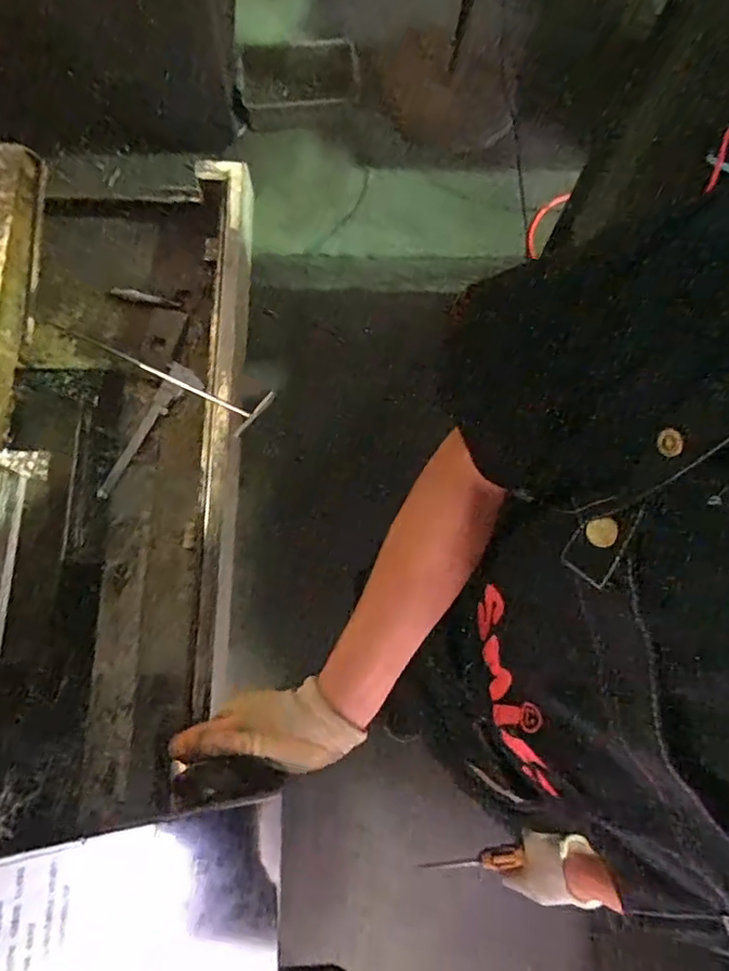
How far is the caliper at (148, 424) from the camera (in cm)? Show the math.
Opposite edges: (199, 378), (96, 494)
Real size ≈ 23.7 cm
Apparent size = √((199 − 96)² + (494 − 378)²) = 155 px
Focal length ≈ 620 px
Depth = focal length × real size ÷ apparent size = 620 × 23.7 ÷ 155 = 94.8 cm
